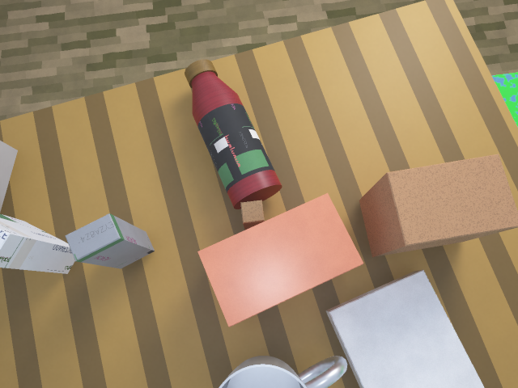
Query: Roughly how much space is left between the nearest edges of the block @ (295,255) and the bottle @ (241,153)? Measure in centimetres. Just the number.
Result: 3.1
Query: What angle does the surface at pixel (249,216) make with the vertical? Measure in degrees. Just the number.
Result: 90
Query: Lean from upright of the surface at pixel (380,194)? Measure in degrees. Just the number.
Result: 0
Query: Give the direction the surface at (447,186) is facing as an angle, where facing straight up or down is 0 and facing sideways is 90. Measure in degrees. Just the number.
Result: 0
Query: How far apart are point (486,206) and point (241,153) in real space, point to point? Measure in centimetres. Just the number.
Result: 19.5
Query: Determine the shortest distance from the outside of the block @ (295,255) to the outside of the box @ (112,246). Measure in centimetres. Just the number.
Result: 5.4
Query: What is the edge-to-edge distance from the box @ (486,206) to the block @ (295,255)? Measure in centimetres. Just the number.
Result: 2.8
